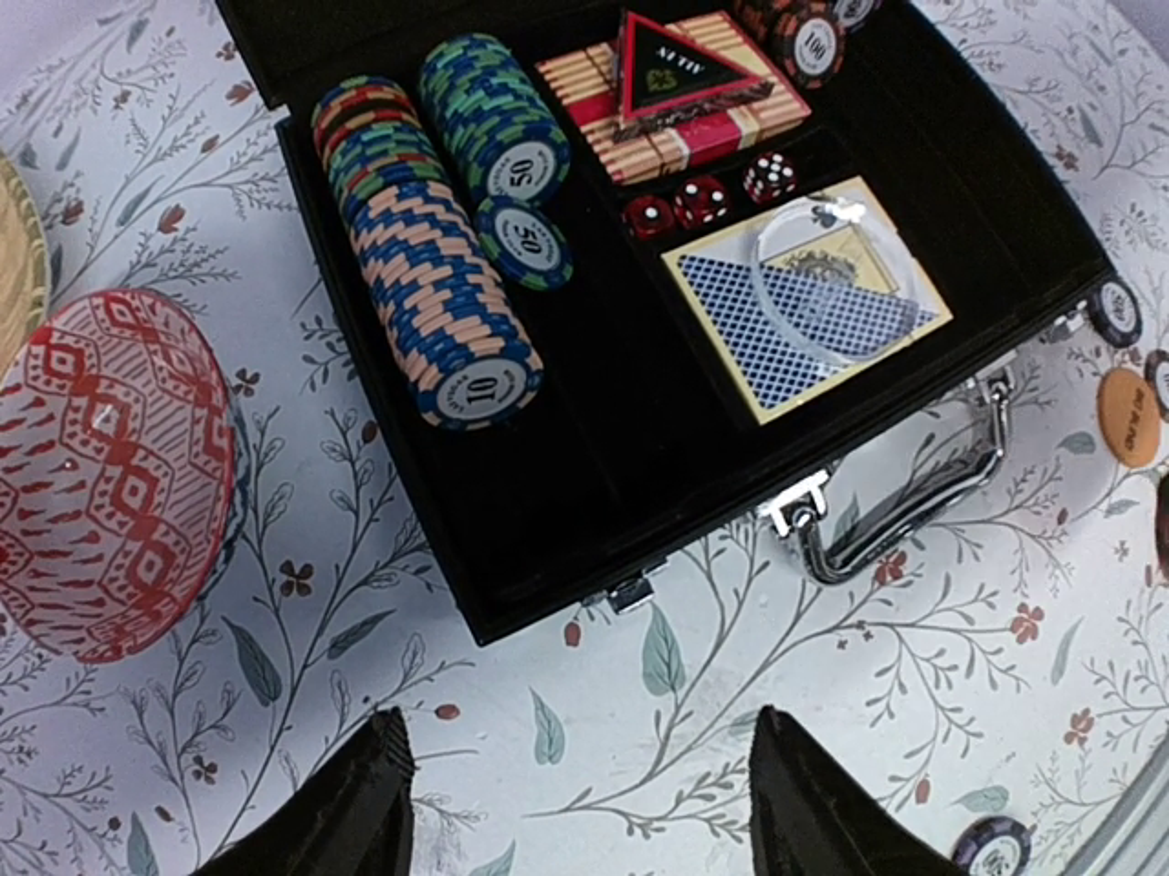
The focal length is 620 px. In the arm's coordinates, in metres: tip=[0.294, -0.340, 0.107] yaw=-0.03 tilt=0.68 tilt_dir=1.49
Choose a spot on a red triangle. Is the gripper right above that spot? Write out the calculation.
Red triangle: pixel (707, 81)
Where the gripper would land: (568, 663)
Error right in the picture ≈ 0.050 m
Error up in the picture ≈ 0.203 m
Picture right, in the arm's axes = (cos(yaw), sin(yaw)) = (cos(-0.03), sin(-0.03)) = (1.000, -0.030)
Picture up, in the arm's axes = (-sin(yaw), cos(yaw)) = (0.030, 1.000)
Move = error right × picture right + error up × picture up = 0.050 × (1.000, -0.030) + 0.203 × (0.030, 1.000) = (0.056, 0.202) m
Goal = tip + move = (0.294, -0.340) + (0.056, 0.202) = (0.350, -0.138) m
Length of the move = √(0.056² + 0.202²) = 0.210 m
Lined up (within 0.02 m)? 0.210 ≥ 0.02, so no
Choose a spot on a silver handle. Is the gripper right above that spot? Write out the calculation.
Silver handle: pixel (797, 511)
Where the gripper would land: (568, 663)
Error right in the picture ≈ 0.069 m
Error up in the picture ≈ 0.047 m
Picture right, in the arm's axes = (cos(yaw), sin(yaw)) = (cos(-0.03), sin(-0.03)) = (1.000, -0.030)
Picture up, in the arm's axes = (-sin(yaw), cos(yaw)) = (0.030, 1.000)
Move = error right × picture right + error up × picture up = 0.069 × (1.000, -0.030) + 0.047 × (0.030, 1.000) = (0.070, 0.045) m
Goal = tip + move = (0.294, -0.340) + (0.070, 0.045) = (0.364, -0.295) m
Length of the move = √(0.070² + 0.045²) = 0.083 m
Lined up (within 0.02 m)? 0.083 ≥ 0.02, so no
